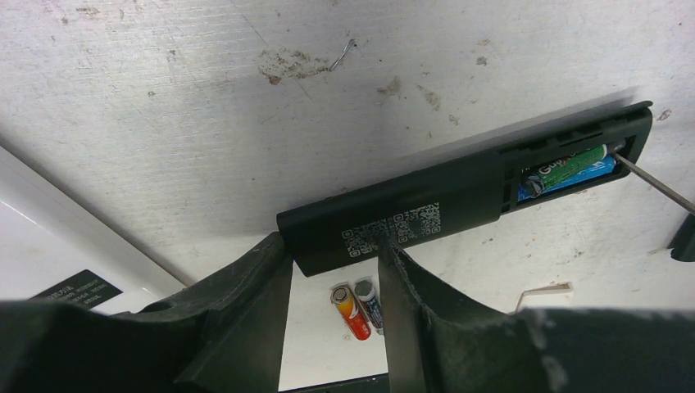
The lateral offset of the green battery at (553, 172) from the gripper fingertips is 3.4 inches right.
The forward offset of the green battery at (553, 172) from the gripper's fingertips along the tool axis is 0.7 inches.
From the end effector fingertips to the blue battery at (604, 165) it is 4.6 inches.
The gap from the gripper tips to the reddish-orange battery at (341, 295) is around 1.9 inches.
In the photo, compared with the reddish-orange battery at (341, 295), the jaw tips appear higher.
